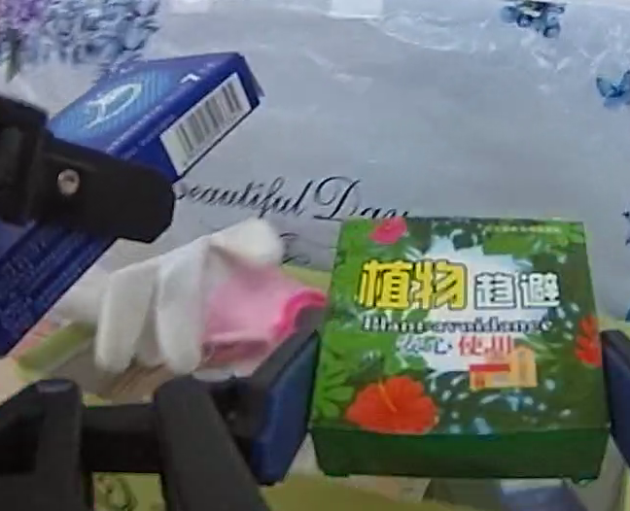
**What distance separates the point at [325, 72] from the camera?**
Looks like 38.1 cm.

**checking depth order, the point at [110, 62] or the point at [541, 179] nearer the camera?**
It's the point at [541, 179].

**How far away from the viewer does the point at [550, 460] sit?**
The camera is 12.2 cm from the point at [550, 460].

